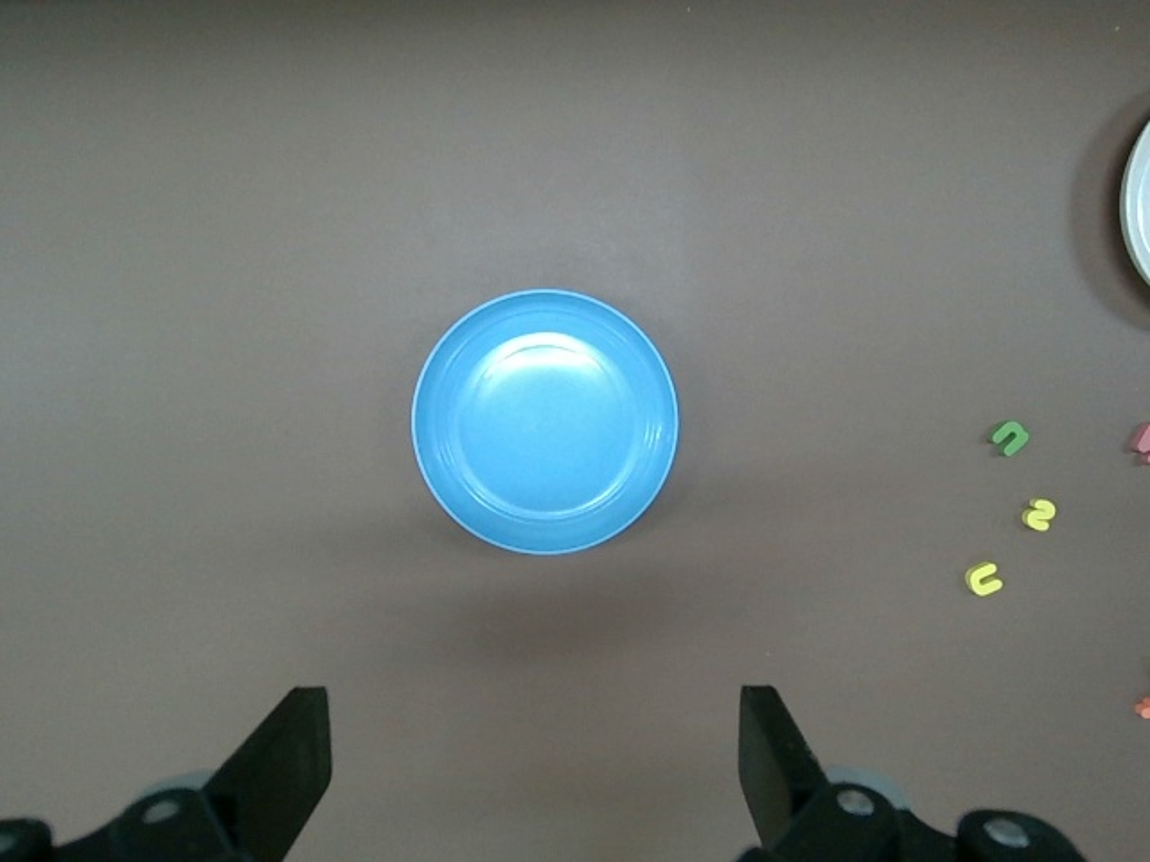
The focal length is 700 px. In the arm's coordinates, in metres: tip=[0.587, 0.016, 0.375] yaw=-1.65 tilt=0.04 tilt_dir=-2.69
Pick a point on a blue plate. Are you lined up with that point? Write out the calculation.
Blue plate: at (545, 412)
Spot straight below the gripper: (558, 461)
Gap right in the image ≈ -0.009 m
Gap up in the image ≈ 0.038 m
Image right, in the arm's axes = (cos(yaw), sin(yaw)) = (cos(-1.65), sin(-1.65)) = (-0.079, -0.997)
Image up, in the arm's axes = (-sin(yaw), cos(yaw)) = (0.997, -0.079)
Move = gap right × image right + gap up × image up = -0.009 × (-0.079, -0.997) + 0.038 × (0.997, -0.079) = (0.039, 0.006) m
Goal = tip + move = (0.587, 0.016) + (0.039, 0.006) = (0.626, 0.022) m
Distance to move = √(0.039² + 0.006²) = 0.039 m
Lined up (within 0.02 m)? 0.039 ≥ 0.02, so no
